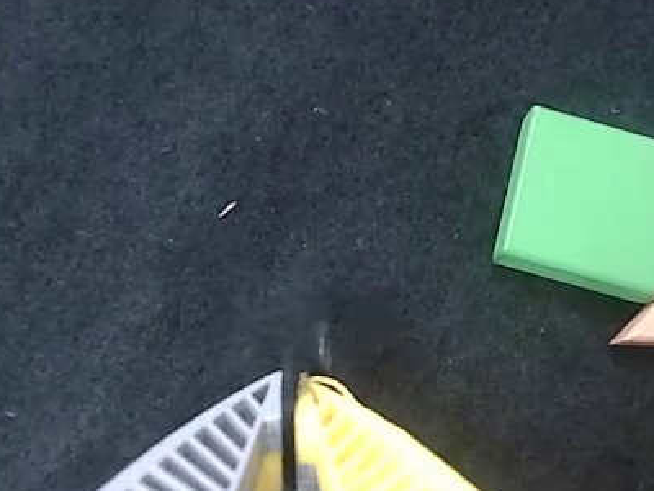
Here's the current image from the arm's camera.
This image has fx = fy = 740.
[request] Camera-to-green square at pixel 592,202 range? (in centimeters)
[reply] Approximately 15.6 cm.
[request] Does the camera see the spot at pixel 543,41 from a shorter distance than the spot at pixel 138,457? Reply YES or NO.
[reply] NO
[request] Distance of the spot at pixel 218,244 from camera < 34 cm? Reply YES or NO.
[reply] YES
